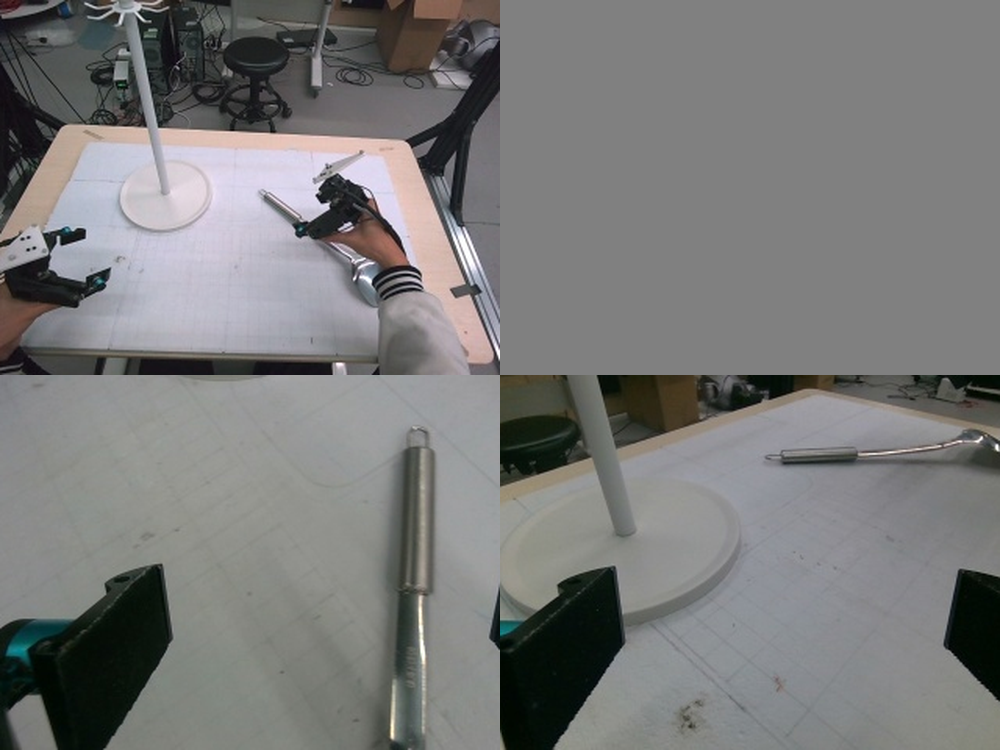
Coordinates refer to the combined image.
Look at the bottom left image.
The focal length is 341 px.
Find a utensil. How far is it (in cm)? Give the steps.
Location: (416, 516)
Edge pixels: (400, 588), (431, 589)
Apparent size = sqrt((431 - 400)^2 + (589 - 588)^2) = 31 px
Actual size ≈ 1.8 cm
Distance from the camera = focal length * actual size / apparent size = 341 * 1.8 / 31 = 19.8 cm
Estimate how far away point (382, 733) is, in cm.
17.9
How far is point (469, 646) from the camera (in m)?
0.190
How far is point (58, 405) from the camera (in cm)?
27.6
